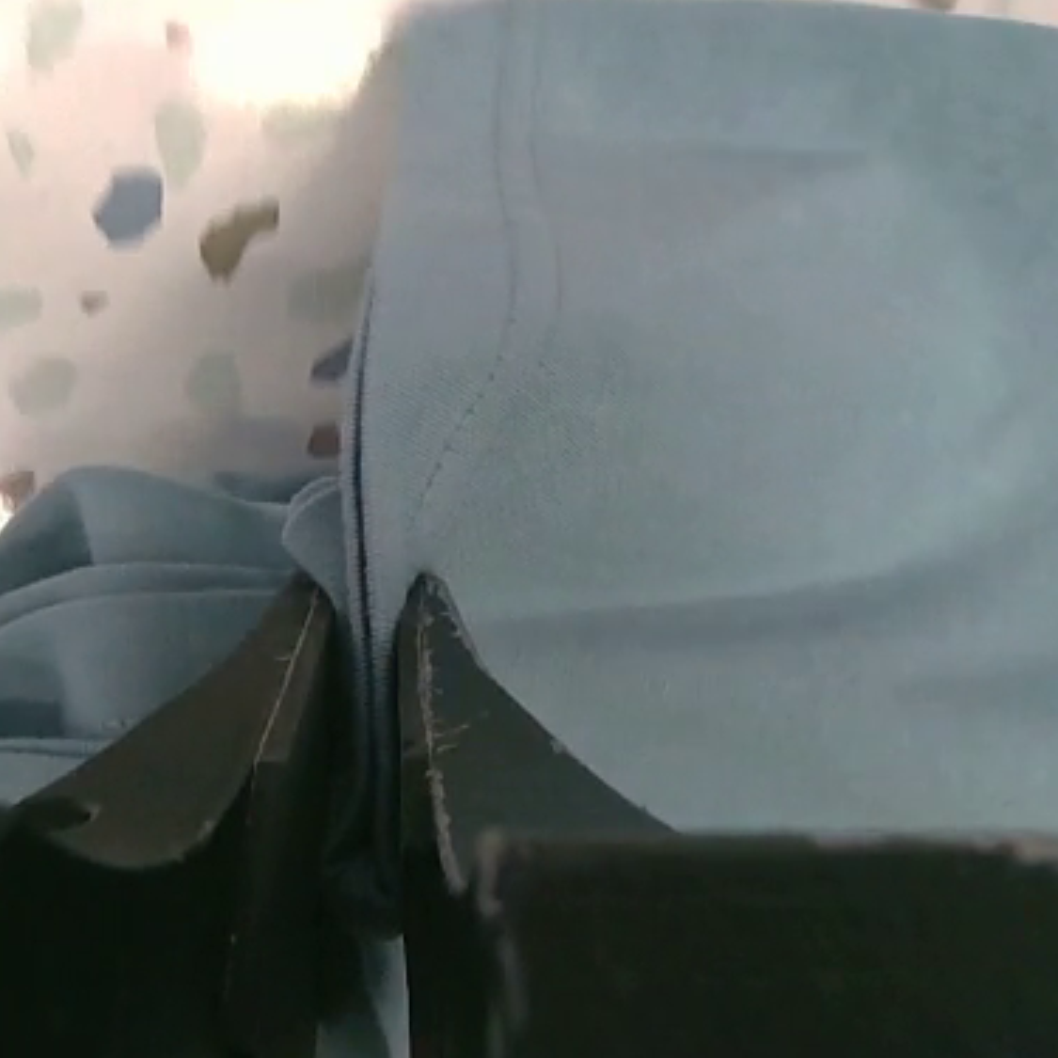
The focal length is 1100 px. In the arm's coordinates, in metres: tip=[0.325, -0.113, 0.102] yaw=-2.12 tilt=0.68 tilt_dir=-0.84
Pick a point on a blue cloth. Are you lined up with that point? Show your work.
Blue cloth: pixel (839, 368)
Going straight down, the gripper lands at: (291, 441)
Offset right in the picture ≈ 0.095 m
Offset up in the picture ≈ 0.022 m
Picture right, in the arm's axes = (cos(yaw), sin(yaw)) = (cos(-2.12), sin(-2.12)) = (-0.522, -0.853)
Picture up, in the arm's axes = (-sin(yaw), cos(yaw)) = (0.853, -0.522)
Move = offset right * picture right + offset up * picture up = 0.095 * (-0.522, -0.853) + 0.022 * (0.853, -0.522) = (-0.031, -0.093) m
New position = tip + move = (0.325, -0.113) + (-0.031, -0.093) = (0.294, -0.206) m
Distance to move = sqrt((-0.031)^2 + (-0.093)^2) = 0.098 m
Lined up (within 0.02 m)? 0.098 >= 0.02, so no
